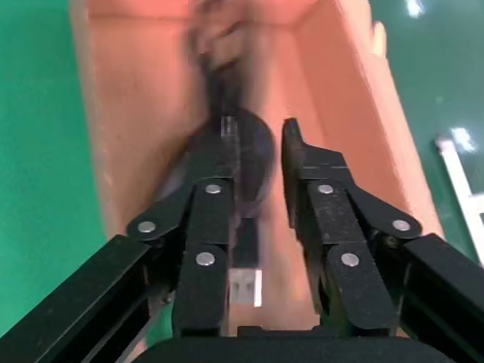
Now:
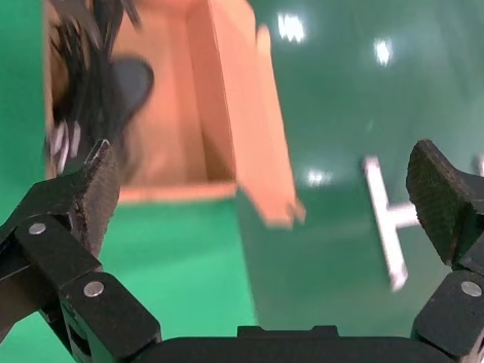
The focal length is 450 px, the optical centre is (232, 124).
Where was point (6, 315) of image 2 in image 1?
on the gripper
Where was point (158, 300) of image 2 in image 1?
out of view
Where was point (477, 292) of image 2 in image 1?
on the gripper
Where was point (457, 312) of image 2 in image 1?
on the gripper
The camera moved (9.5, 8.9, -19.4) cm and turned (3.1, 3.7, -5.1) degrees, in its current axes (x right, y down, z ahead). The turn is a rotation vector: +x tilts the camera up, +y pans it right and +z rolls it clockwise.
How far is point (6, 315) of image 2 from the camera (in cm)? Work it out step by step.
In image 1: it moves with the camera, so can't triangulate
Depth by eye ≈ 9.5 cm
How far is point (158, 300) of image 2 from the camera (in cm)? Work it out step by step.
In image 1: out of view, so can't triangulate
Depth by eye ≈ 44.0 cm
